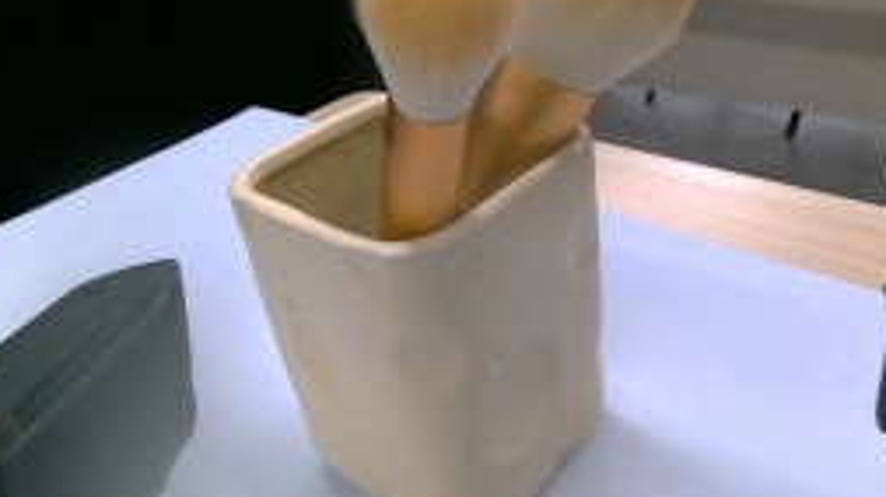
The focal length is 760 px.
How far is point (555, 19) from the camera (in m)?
0.17
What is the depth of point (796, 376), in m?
0.27
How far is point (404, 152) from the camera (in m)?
0.16
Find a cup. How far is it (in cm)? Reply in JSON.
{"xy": [435, 327], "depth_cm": 17.9}
